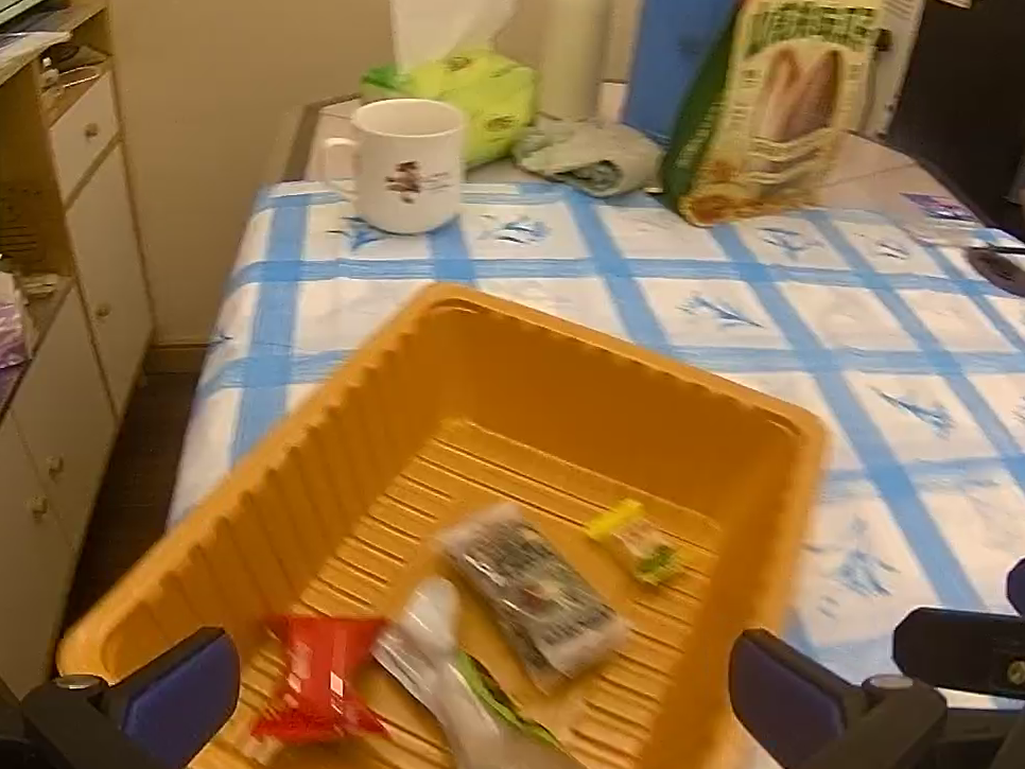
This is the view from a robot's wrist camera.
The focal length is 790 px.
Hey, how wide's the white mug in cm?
10.1 centimetres
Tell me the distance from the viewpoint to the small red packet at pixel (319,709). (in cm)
26.8 centimetres
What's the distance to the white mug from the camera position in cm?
51.0 centimetres
